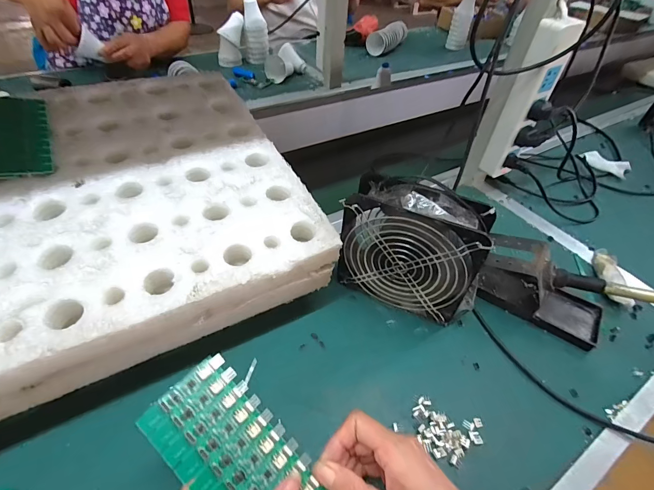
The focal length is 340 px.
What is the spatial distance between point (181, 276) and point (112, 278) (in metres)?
0.06

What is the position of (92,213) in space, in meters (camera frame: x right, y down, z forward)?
(-0.227, -0.030, 0.329)

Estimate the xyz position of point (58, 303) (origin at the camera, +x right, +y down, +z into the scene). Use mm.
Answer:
(-214, 46, 271)

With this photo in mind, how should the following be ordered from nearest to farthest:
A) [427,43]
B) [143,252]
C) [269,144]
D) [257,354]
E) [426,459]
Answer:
[426,459]
[143,252]
[257,354]
[269,144]
[427,43]

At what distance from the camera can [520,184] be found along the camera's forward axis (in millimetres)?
608

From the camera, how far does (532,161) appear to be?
681mm

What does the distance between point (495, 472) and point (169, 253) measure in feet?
1.18

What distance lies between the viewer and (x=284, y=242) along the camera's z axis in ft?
1.11

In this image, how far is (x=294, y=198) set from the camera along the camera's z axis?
374mm

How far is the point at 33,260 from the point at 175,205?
123mm

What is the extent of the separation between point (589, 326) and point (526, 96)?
321 millimetres

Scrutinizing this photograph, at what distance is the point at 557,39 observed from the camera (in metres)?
0.43

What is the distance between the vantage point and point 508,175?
24.41 inches

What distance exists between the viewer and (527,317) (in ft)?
1.40

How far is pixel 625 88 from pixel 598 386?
1.09m

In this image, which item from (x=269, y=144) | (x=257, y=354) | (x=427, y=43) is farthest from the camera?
(x=427, y=43)

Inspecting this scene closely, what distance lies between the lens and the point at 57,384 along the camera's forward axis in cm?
27.4

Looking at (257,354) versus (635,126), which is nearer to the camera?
(257,354)

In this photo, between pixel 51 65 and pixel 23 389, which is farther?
pixel 51 65

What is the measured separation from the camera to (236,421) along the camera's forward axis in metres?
0.25

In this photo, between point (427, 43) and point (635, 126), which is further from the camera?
point (427, 43)

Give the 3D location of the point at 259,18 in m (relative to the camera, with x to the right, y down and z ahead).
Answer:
(-0.194, -0.646, 0.971)

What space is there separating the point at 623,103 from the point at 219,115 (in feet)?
3.90
